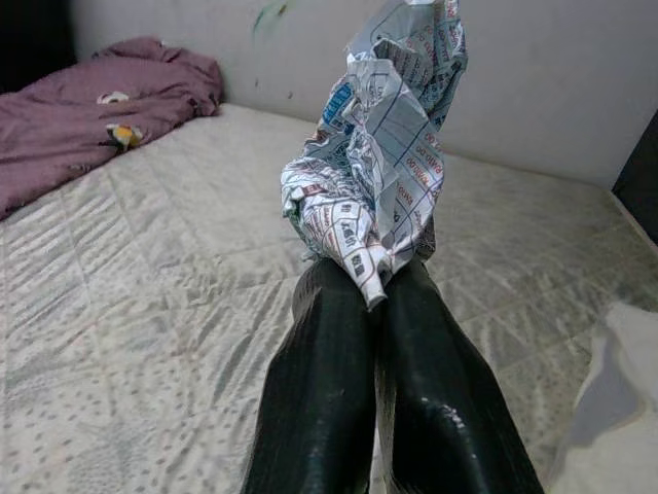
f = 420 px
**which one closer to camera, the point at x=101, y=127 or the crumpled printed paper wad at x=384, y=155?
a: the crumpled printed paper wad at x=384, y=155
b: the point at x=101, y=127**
a

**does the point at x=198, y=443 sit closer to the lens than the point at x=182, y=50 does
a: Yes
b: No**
a

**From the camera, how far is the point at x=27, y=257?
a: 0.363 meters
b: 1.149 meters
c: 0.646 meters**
c

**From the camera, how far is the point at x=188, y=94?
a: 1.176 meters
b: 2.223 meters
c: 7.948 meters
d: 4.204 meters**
a

